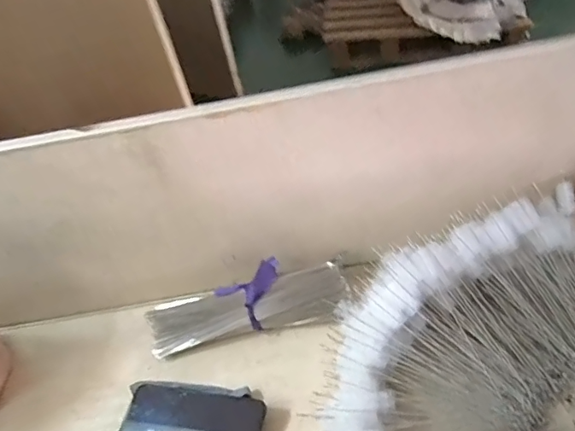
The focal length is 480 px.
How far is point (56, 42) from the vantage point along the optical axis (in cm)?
134.4

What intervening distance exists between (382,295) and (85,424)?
0.385 meters

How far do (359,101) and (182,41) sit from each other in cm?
214.6

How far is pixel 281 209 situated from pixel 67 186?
24.3 cm

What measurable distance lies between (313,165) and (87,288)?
0.363m

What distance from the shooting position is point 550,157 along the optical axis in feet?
1.911

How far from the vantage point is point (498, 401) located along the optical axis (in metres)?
0.473

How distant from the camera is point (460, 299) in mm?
534

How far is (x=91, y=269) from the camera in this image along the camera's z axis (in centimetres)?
66.6

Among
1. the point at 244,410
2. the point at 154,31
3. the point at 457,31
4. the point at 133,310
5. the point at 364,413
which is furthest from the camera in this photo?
the point at 457,31

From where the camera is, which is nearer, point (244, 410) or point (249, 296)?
point (244, 410)

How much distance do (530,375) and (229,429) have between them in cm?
33.7

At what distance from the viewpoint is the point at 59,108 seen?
1503 mm

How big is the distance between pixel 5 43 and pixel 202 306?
1.131 m

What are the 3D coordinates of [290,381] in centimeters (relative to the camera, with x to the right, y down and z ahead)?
(0.4, 19.9, 56.2)

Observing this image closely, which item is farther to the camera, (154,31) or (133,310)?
(154,31)

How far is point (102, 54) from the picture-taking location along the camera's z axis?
1.327 metres

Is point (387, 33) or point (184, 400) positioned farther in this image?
point (387, 33)

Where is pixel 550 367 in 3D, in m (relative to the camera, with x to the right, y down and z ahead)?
(0.297, 0.171, 0.498)

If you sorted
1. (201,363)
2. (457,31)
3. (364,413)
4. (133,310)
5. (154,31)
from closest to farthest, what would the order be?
(364,413) → (201,363) → (133,310) → (154,31) → (457,31)

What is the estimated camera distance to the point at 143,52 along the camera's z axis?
4.246 feet

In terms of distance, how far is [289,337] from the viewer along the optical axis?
1.983 ft

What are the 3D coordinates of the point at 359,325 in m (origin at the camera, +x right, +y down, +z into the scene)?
(0.079, 0.121, 0.508)
